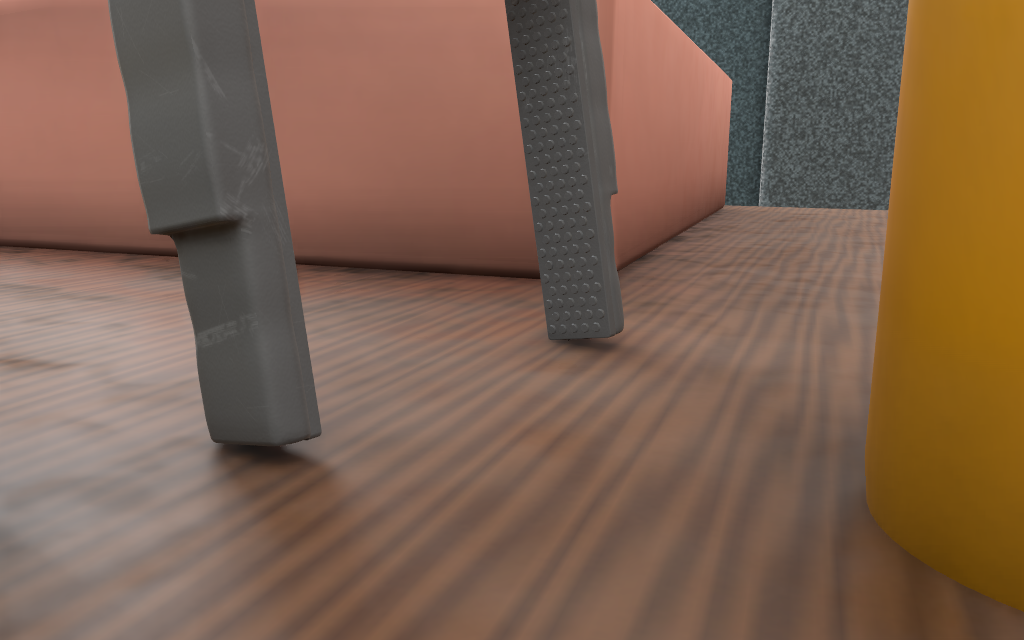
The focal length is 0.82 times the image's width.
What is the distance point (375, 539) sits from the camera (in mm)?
135

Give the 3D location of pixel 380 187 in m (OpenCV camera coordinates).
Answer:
(-0.066, -0.067, 0.426)

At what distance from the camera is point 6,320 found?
0.301 metres

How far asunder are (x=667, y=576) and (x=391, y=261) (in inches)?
12.84

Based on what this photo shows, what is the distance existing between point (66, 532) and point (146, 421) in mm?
58

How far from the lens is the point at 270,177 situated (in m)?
0.163

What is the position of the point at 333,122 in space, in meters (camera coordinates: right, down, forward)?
(-0.090, -0.100, 0.428)

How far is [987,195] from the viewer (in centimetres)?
11.4

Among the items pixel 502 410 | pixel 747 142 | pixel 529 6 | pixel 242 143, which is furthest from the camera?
pixel 747 142

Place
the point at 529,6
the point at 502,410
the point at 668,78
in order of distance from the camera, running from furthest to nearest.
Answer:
the point at 668,78 > the point at 529,6 > the point at 502,410

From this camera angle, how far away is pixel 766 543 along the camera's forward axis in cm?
13.5

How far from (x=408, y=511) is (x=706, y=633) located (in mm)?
57

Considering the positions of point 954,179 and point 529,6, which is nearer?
point 954,179

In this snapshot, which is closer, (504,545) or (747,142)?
(504,545)

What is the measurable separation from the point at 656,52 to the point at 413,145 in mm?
160

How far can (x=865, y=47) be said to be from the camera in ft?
5.878

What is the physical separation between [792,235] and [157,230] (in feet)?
1.867

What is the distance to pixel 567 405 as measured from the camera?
0.208 m

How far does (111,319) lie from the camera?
0.305 metres

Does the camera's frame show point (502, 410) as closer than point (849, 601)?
No

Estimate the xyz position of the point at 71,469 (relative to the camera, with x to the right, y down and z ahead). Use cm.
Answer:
(-8.5, 2.9, 16.3)

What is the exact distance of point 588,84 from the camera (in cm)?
26.0
